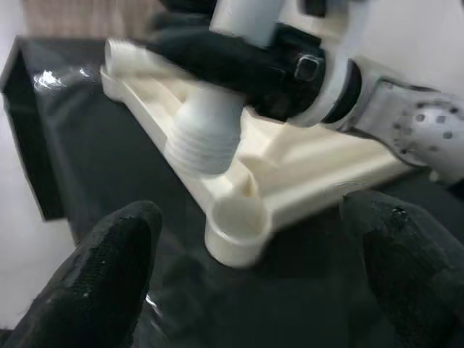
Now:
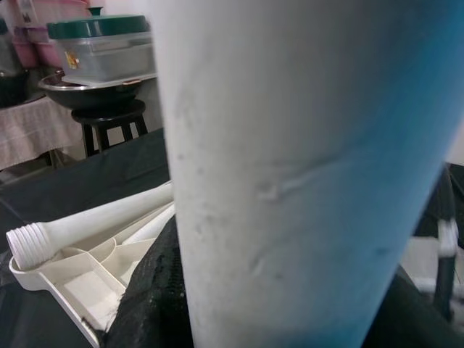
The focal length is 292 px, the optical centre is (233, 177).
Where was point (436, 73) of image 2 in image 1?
out of view
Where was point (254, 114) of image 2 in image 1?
out of view
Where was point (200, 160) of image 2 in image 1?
out of view
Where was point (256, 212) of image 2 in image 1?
out of view
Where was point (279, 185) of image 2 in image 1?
out of view
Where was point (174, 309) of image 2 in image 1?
out of view
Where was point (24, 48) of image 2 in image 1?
out of view
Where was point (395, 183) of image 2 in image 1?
out of view
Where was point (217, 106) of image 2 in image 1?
out of view
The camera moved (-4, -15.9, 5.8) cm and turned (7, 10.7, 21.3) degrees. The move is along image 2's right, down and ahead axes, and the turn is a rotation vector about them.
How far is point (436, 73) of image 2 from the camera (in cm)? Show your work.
Same point in image 1: out of view, so can't triangulate
Depth ≈ 4.4 cm
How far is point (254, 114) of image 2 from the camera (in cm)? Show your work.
Same point in image 1: out of view, so can't triangulate
Depth ≈ 4.7 cm
